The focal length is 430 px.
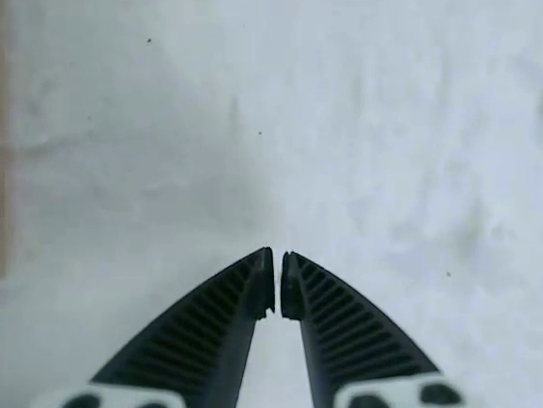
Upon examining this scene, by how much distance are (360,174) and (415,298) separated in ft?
0.152

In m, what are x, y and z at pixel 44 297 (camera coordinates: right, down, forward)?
(-0.073, 0.030, 0.146)

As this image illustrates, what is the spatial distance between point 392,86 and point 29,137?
110 mm

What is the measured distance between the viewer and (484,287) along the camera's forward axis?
142mm

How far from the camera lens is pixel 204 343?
0.310 feet

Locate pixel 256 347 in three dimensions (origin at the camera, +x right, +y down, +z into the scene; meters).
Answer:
(-0.005, 0.049, 0.148)

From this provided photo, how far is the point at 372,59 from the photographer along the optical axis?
0.128 meters

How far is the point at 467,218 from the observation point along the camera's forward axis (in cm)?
13.7

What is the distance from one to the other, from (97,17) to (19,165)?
50 millimetres

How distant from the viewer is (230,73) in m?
0.130

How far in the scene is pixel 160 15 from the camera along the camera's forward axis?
0.127m

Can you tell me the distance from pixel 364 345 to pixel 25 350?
11.8 centimetres

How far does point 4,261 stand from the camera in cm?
14.3

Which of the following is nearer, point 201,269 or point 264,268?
point 264,268

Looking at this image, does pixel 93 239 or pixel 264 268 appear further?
pixel 93 239

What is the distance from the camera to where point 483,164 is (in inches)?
5.27

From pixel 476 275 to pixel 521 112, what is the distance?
54 millimetres

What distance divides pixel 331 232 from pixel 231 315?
49mm

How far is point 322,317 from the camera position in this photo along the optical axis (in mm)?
101

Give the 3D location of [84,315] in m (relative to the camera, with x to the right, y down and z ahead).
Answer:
(-0.061, 0.037, 0.147)
